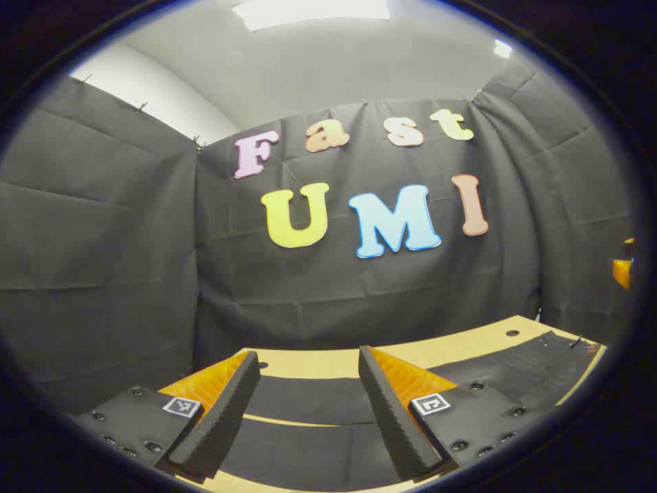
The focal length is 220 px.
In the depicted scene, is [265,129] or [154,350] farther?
[265,129]

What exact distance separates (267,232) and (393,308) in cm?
68.4

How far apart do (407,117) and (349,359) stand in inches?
51.13

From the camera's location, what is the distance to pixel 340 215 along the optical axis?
3.097 ft

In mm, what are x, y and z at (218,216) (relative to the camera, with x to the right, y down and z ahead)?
(-578, -189, 1048)

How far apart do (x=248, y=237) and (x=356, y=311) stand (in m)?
0.633

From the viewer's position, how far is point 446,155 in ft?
2.872

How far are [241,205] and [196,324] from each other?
80.4cm

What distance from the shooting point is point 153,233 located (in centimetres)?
76.6

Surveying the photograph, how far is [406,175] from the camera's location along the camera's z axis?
0.908 meters

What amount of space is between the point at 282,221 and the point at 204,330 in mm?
812

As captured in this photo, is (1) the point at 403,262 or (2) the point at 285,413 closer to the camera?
(2) the point at 285,413

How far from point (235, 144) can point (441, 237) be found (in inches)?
48.47

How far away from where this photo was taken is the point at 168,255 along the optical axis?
33.38 inches

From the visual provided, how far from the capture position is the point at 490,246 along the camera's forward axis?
0.800 m

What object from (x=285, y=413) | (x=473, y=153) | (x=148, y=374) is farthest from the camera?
(x=473, y=153)

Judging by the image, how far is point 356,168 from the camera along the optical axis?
958 mm

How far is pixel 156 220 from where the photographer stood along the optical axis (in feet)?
2.581

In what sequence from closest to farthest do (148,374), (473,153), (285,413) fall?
(285,413)
(148,374)
(473,153)

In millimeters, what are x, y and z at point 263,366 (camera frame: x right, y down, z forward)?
(-199, 439, 582)

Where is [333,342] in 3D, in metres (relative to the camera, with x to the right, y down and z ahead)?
(0.033, 0.480, 0.882)

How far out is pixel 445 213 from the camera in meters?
0.855
